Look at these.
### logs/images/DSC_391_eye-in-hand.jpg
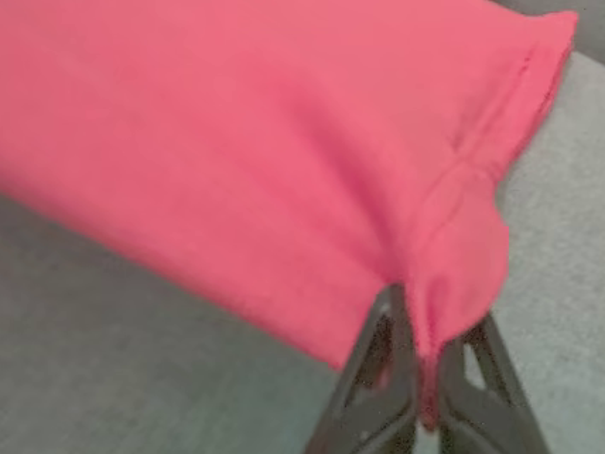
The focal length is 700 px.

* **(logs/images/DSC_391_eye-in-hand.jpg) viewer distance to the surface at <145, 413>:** 16.0cm
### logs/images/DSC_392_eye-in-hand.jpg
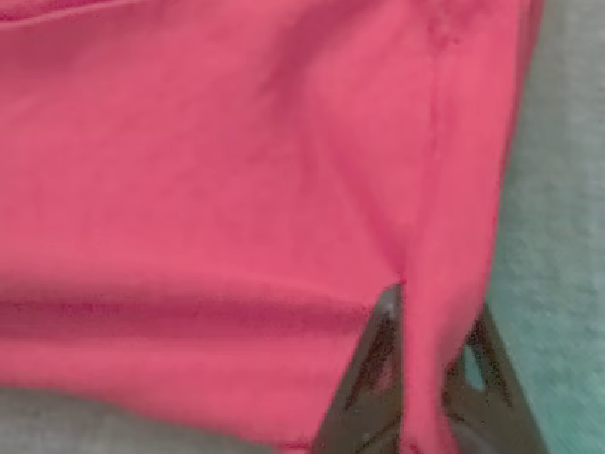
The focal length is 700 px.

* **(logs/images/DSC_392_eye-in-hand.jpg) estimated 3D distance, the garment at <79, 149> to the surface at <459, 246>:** 6.7cm
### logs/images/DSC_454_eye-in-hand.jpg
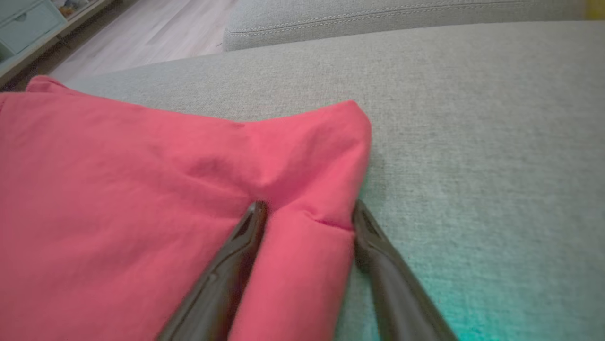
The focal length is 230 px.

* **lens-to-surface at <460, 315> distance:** 6.7cm
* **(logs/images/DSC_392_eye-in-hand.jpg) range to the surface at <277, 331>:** 10.5cm
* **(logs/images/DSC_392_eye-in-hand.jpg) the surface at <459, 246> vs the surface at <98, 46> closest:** The surface at <459, 246>
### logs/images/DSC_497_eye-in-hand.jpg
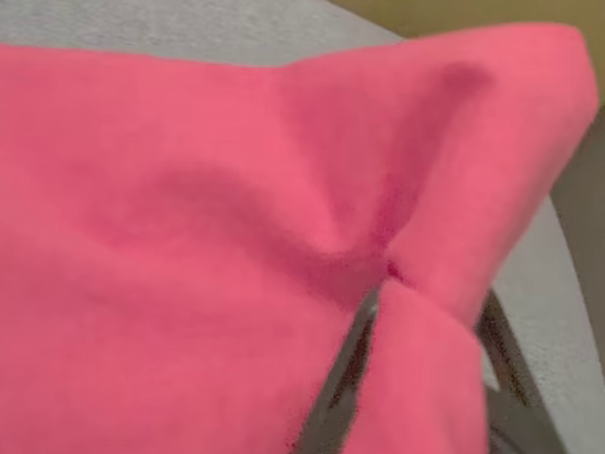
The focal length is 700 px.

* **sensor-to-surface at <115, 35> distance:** 26.2cm
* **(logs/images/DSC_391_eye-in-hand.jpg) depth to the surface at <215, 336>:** 17.1cm
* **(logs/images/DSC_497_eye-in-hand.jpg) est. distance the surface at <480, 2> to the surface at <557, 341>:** 21.1cm
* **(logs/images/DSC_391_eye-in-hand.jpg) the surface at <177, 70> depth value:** 17.4cm
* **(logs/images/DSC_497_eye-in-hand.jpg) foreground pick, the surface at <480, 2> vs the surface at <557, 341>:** The surface at <557, 341>
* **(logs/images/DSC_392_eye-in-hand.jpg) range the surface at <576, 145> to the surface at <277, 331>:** 5.8cm
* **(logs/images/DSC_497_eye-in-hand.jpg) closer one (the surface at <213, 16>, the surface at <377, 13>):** The surface at <213, 16>
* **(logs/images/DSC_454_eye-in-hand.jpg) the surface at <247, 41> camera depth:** 36.5cm
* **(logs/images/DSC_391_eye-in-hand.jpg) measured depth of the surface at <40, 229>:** 18.0cm
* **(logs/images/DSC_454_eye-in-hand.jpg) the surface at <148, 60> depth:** 119.0cm
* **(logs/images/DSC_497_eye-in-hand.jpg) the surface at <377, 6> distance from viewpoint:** 41.5cm
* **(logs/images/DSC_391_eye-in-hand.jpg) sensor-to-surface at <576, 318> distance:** 19.2cm
